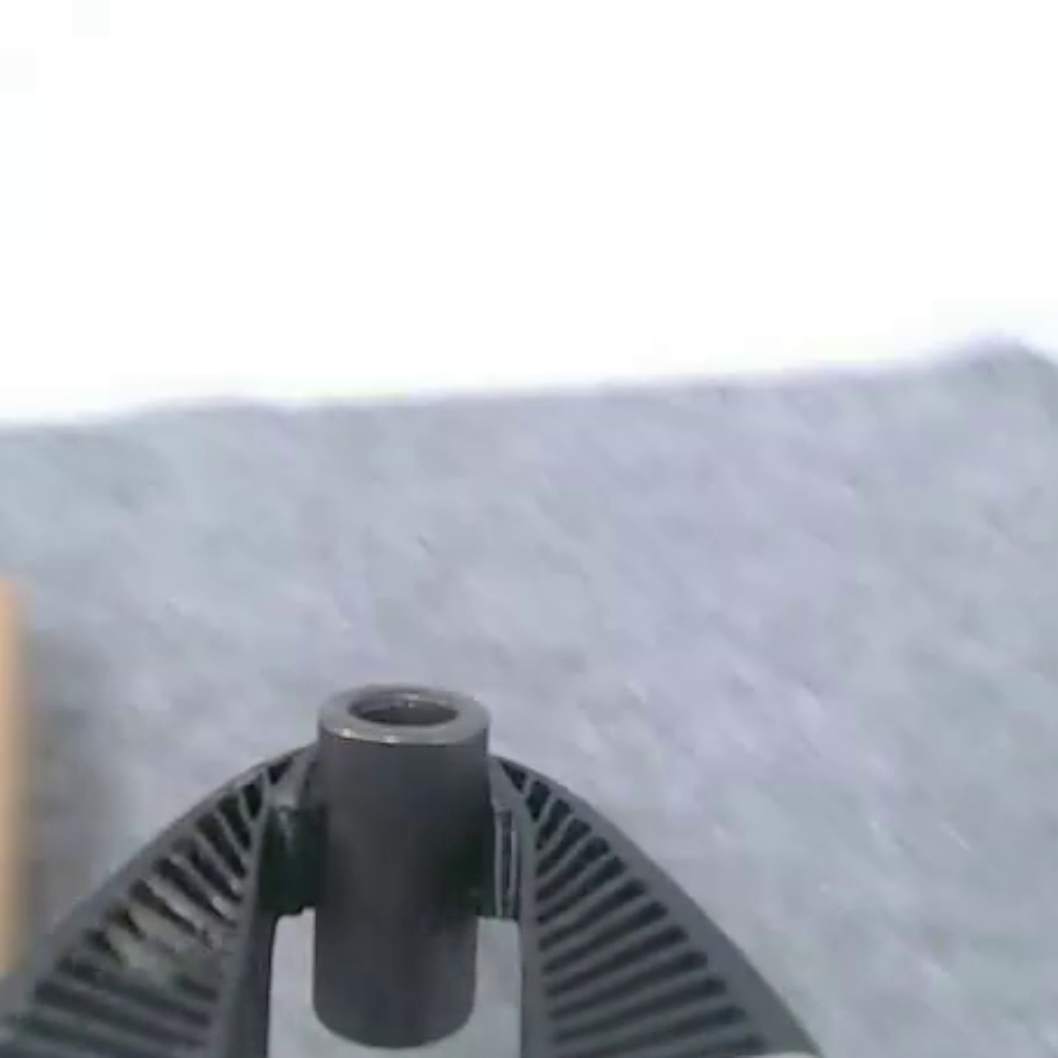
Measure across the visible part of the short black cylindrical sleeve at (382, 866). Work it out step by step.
True size ≈ 1.8 cm
Edges: (318, 866), (493, 866)
Size in pixels = 493 - 318 = 175 px
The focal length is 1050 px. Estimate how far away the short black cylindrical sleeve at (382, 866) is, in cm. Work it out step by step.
Distance from the camera = focal length · true size / size in pixels = 1050 · 1.8 / 175 = 10.8 cm
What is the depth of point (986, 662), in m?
0.324
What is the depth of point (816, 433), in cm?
41.9
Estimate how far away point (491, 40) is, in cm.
36.0
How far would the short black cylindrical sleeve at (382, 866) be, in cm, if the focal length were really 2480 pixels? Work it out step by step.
Distance from the camera = focal length · true size / size in pixels = 2480 · 1.8 / 175 = 25.5 cm
